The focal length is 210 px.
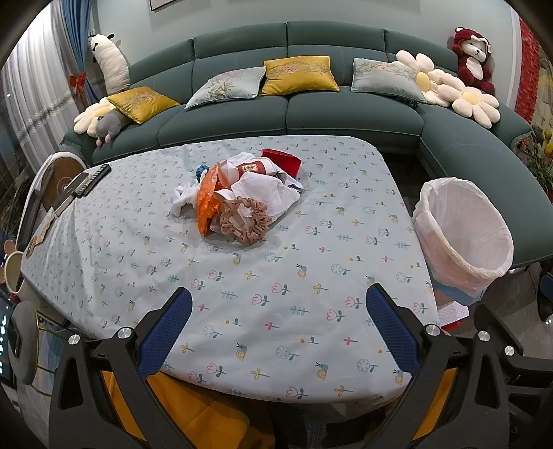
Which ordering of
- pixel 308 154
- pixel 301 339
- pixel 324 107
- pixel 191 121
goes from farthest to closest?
pixel 191 121 > pixel 324 107 > pixel 308 154 > pixel 301 339

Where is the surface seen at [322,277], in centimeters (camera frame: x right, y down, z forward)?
(6.2, 7.3, 27.9)

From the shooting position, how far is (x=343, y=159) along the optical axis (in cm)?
46.4

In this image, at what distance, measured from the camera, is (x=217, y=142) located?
59.0cm

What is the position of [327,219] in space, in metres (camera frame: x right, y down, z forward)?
(0.083, -0.008, 0.347)

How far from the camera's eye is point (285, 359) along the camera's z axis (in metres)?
0.211

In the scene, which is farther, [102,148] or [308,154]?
[102,148]

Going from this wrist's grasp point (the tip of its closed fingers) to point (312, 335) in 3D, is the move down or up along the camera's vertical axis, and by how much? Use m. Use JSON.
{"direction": "down", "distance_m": 0.098}

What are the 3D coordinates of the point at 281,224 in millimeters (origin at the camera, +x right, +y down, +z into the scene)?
(7, 0, 350)

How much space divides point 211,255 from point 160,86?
5.485 ft

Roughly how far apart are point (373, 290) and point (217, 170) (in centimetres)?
33.4

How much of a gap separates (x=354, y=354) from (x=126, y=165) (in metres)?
0.825

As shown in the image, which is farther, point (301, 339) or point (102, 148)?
point (102, 148)

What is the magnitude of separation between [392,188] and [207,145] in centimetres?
51.4

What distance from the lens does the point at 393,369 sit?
18.1cm

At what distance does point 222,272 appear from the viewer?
0.980 ft

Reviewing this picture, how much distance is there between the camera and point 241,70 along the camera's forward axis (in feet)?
3.454

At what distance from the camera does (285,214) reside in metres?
0.363

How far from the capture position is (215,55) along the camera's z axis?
3.811ft

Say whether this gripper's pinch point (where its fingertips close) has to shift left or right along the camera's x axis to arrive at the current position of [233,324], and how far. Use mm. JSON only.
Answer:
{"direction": "left", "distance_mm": 55}

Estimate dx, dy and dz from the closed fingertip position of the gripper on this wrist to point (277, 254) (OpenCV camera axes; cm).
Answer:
(0.0, 0.9, 18.1)

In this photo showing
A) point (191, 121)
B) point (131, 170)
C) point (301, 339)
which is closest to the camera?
point (301, 339)

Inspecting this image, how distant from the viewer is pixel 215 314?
0.256m

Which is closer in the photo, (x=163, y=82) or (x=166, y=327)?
(x=166, y=327)

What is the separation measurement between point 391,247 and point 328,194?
0.152 meters

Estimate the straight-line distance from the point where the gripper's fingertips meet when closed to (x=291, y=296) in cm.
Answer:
14.8

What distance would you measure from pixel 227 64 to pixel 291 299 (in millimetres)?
1567
